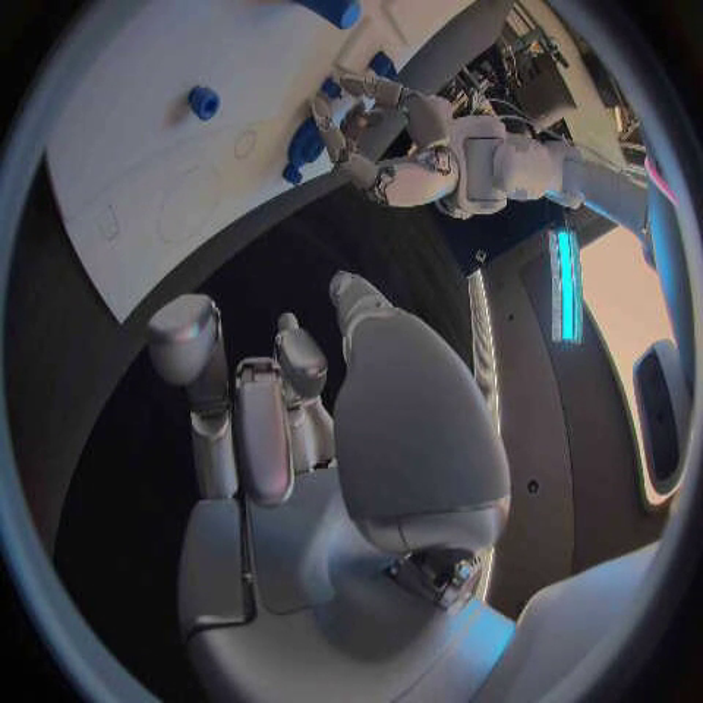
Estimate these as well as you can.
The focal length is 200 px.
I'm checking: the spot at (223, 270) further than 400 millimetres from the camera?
no
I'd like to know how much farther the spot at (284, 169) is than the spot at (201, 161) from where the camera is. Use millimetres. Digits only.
107
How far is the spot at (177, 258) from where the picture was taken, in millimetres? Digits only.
147
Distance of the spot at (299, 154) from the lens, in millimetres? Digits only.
185
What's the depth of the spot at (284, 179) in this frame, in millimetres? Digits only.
216
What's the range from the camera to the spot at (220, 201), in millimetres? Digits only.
151
